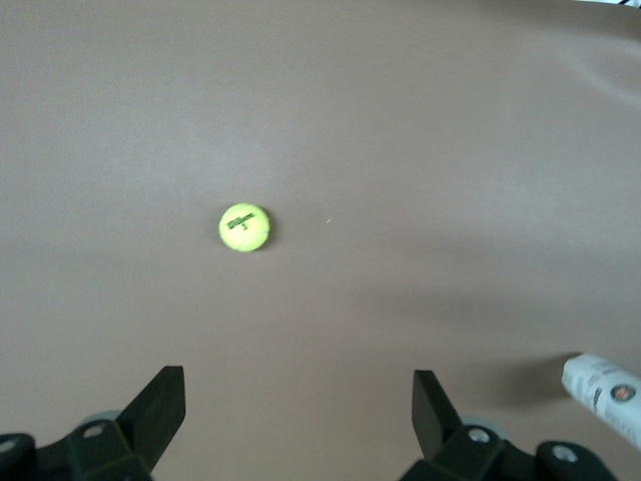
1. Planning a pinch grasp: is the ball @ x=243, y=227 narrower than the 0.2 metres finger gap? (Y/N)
Y
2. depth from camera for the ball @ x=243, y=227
21.0 inches
